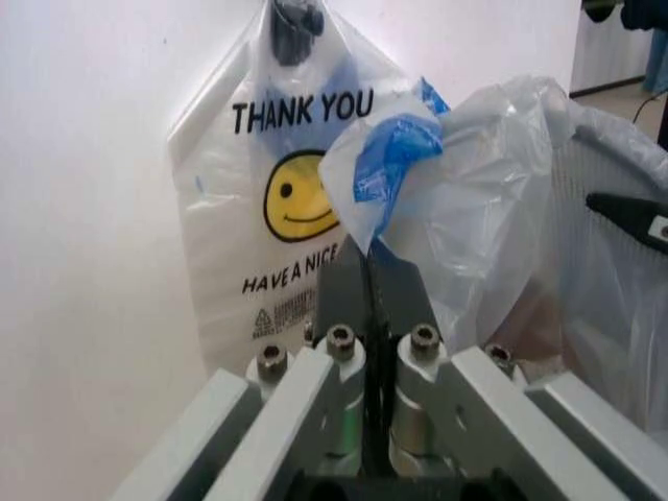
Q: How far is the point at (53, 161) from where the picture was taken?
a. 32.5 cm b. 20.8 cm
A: a
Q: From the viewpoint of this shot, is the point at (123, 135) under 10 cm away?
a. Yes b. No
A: b
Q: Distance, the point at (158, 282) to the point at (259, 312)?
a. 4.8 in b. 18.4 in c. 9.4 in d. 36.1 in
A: a
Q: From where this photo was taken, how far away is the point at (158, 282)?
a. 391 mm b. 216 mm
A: a
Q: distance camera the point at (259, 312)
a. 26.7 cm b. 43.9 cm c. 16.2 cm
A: b
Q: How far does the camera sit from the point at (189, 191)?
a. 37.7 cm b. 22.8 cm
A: a
